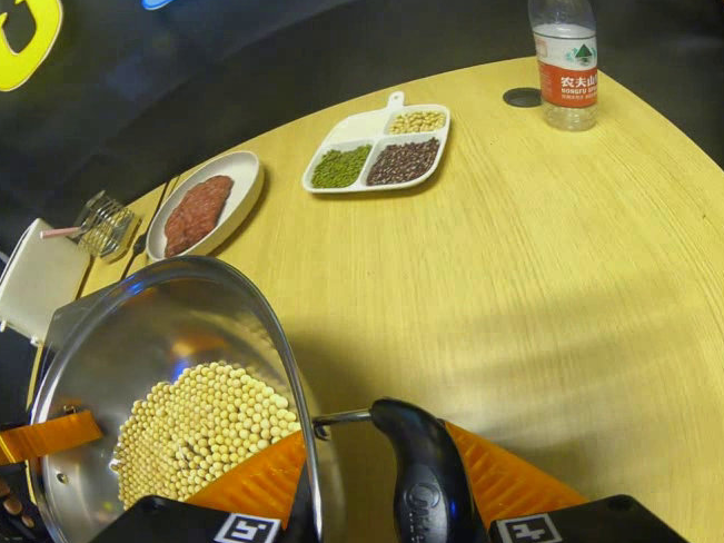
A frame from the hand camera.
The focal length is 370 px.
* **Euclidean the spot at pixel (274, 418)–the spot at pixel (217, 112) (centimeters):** 58
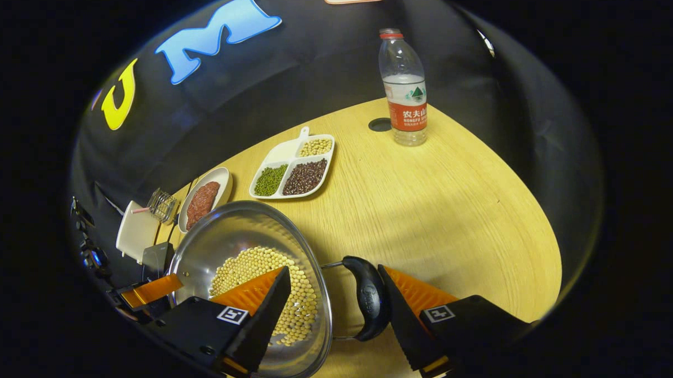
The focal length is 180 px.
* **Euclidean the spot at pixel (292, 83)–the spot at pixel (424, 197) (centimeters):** 43
